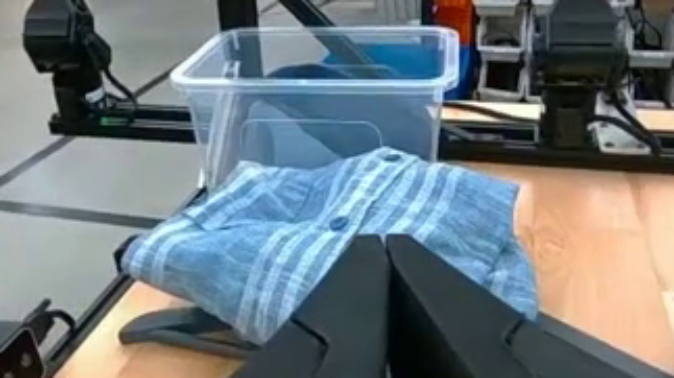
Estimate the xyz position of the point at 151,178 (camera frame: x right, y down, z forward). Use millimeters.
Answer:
(-735, -44, 2637)

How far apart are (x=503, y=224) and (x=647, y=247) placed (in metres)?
0.160

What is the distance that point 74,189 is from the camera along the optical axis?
2.564 m

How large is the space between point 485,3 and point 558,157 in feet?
5.556

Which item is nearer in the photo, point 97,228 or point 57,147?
point 97,228

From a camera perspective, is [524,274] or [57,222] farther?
[57,222]

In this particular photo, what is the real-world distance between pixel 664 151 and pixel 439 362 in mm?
741

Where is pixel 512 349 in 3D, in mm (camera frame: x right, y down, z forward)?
(17, 16, 67)

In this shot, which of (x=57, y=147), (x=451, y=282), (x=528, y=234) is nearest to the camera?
(x=451, y=282)

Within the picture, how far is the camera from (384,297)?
0.082 m

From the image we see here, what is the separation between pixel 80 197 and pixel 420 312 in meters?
2.621

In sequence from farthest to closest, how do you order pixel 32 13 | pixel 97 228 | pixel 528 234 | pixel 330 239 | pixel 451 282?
pixel 97 228 → pixel 32 13 → pixel 528 234 → pixel 330 239 → pixel 451 282

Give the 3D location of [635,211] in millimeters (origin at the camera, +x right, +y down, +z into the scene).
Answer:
(285, 21, 656)

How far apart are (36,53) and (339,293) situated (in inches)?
32.70

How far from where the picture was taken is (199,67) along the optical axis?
64.8 cm

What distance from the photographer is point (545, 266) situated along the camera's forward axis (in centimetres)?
58.2

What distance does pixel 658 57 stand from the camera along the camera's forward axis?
2.212 m

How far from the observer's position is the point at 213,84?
580 millimetres

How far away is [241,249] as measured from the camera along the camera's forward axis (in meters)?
0.480

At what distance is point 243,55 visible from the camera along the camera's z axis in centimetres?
73.4

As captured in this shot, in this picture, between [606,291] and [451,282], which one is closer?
[451,282]

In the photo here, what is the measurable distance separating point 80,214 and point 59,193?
0.681 feet

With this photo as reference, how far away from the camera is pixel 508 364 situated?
0.065 m
